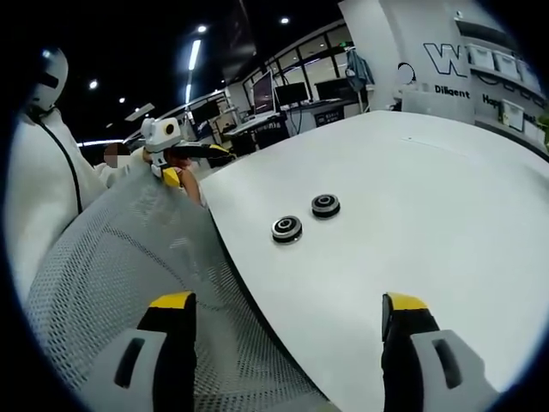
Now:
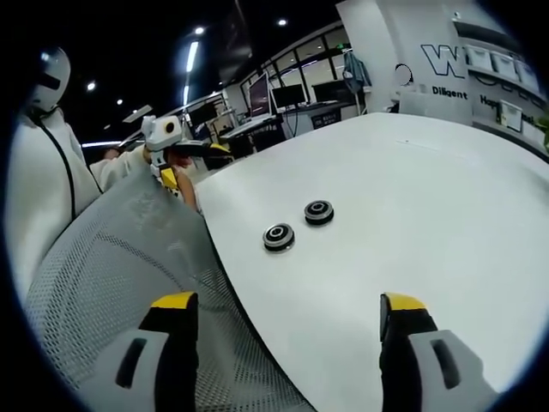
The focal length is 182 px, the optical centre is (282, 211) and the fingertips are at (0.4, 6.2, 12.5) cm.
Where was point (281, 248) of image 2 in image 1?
[290, 239]
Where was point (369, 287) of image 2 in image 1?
[371, 285]
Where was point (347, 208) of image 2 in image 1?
[352, 203]
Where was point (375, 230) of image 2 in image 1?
[379, 224]
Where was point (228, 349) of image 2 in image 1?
[234, 343]
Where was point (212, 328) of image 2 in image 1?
[214, 324]
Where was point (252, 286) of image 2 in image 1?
[261, 277]
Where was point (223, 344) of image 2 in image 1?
[228, 338]
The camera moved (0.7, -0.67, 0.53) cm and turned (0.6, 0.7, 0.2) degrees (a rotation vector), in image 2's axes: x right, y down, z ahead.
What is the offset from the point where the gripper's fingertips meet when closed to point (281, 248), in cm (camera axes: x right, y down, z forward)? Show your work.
In image 1: (290, 239)
Lens distortion: small
With the camera's turn undone = (290, 239) rotated by (-0.6, -0.7, -0.2) degrees = (288, 241)
Parallax in x = 288 − 281 = 7 px, too small to triangulate
Depth ≈ 23.1 cm
Right of the camera = (x − centre x) × depth / focal length = (281 − 282) × 23.1 / 182 = -0.1 cm
Down from the camera = (y − centre y) × depth / focal length = (248 − 211) × 23.1 / 182 = 4.7 cm
From the fingertips = (right, down, depth) − fingertips = (-0.1, 4.7, 23.1) − (0.4, 6.2, 12.5) = (-0.5, -1.5, 10.6) cm
Between the fingers? no
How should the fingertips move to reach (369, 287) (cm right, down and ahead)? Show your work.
In image 1: (371, 285)
Lens distortion: too large to triangulate
Depth ≈ 15.9 cm
Right of the camera ≈ 8.9 cm
Down from the camera ≈ 7.8 cm
From the fingertips = (right, down, depth) − fingertips = (8.9, 7.8, 15.9) − (0.4, 6.2, 12.5) = (8.5, 1.6, 3.4) cm
Between the fingers? no
